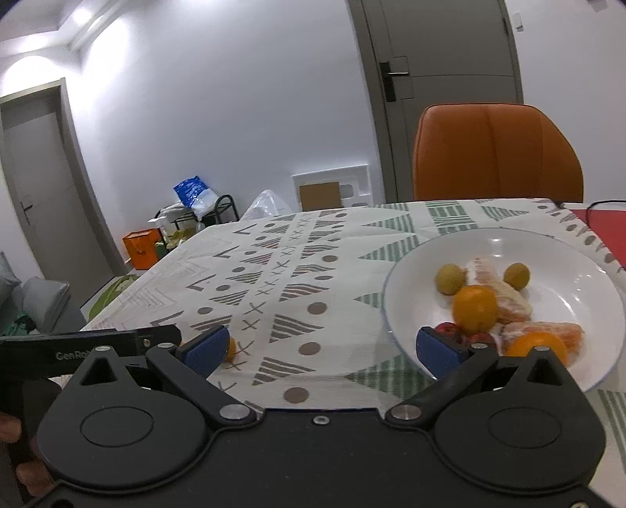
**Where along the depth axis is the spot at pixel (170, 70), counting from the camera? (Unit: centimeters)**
Looks like 148.3 cm.

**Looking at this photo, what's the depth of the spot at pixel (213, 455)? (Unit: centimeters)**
Roughly 4.3 cm.

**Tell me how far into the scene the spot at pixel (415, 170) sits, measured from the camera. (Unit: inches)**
23.1 in, roughly.

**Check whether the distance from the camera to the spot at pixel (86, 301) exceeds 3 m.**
No

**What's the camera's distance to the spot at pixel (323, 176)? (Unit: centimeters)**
I'd say 164.2 cm.

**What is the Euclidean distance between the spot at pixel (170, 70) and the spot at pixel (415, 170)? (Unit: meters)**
Best guess: 1.872 m.

